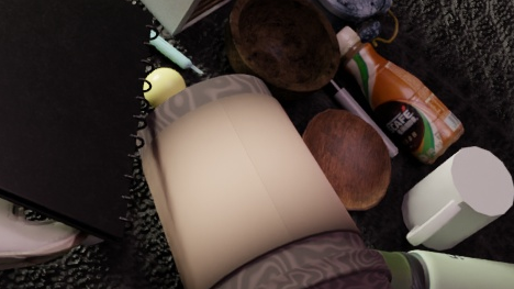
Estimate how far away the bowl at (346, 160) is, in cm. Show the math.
Edge pixels: (321, 111), (378, 204)
True span: about 10.9 cm
Span in pixels = sqrt((378 - 321)^2 + (204 - 111)^2) = 109 px
Focal length: about 1010 px
Distance = focal length * true span / span in pixels = 1010 * 10.9 / 109 = 101.0 cm
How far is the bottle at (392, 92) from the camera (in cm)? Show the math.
Edge pixels: (342, 28), (444, 153)
True span: about 17.0 cm
Span in pixels = sqrt((444 - 342)^2 + (153 - 28)^2) = 161 px
Distance = focal length * true span / span in pixels = 1010 * 17.0 / 161 = 106.6 cm
